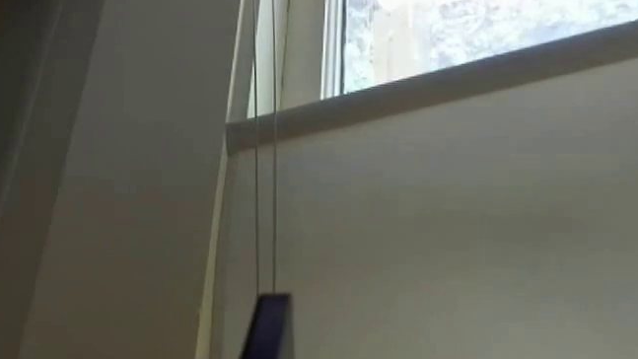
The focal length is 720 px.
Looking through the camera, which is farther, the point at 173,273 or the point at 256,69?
the point at 256,69

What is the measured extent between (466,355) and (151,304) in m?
0.215

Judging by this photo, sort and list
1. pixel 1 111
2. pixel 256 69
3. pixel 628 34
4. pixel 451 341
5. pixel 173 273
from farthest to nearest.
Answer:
pixel 1 111 > pixel 256 69 > pixel 173 273 > pixel 628 34 > pixel 451 341

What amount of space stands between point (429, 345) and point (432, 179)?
0.103 metres

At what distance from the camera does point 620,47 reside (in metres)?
0.423

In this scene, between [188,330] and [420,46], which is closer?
[188,330]

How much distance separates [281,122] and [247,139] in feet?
0.092

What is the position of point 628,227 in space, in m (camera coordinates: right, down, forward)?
(0.161, 0.025, 0.367)

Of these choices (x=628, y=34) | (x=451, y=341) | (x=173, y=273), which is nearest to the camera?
(x=451, y=341)

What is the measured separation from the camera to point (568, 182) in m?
0.393

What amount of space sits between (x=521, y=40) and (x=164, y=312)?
35.6 centimetres

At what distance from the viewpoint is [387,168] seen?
17.61 inches

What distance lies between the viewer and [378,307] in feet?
1.311

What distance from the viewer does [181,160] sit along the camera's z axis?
53.3cm

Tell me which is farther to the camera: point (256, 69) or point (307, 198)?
point (256, 69)

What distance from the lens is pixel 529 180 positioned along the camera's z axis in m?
0.403

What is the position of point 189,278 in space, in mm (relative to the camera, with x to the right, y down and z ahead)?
(-84, 65, 472)

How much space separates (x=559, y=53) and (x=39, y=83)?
46.6 cm

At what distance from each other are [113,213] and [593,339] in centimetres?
34.1

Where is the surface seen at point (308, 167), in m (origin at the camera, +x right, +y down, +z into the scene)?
(-0.007, -0.008, 0.471)

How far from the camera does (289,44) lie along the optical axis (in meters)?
0.644

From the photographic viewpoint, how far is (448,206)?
0.416 m

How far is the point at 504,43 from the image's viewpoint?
23.66 inches
